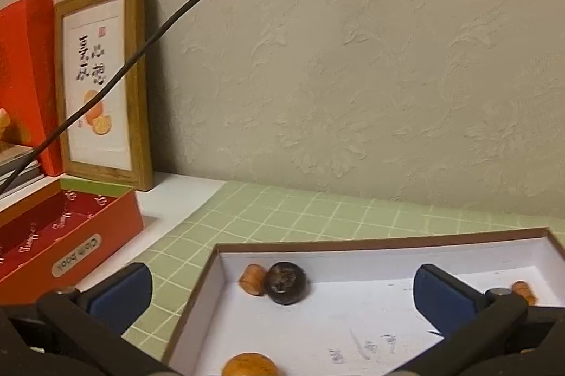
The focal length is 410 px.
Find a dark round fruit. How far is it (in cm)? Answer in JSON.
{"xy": [287, 279], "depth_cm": 34.6}
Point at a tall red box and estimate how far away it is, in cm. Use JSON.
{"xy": [18, 32], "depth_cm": 63.3}
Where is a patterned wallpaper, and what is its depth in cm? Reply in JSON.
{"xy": [485, 20], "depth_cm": 40.5}
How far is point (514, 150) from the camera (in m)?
0.444
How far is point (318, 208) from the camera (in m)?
0.507
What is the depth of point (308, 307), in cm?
34.6
